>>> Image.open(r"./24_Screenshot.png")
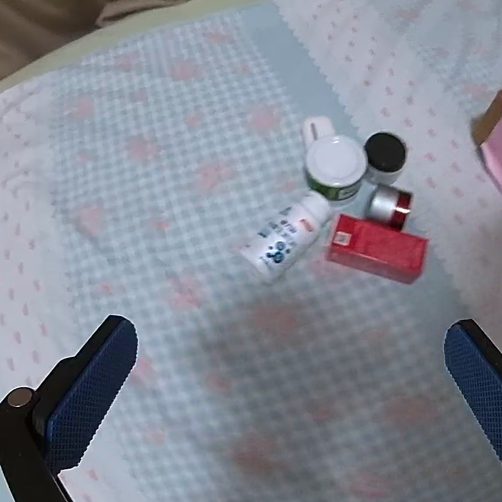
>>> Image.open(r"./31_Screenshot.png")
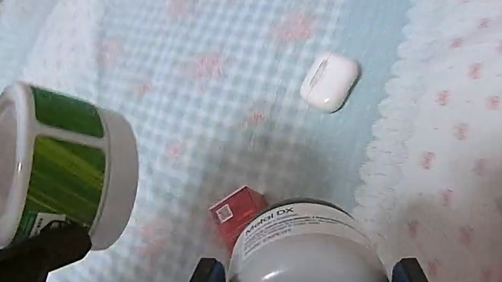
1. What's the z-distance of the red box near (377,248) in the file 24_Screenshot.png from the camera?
It's 381mm away.
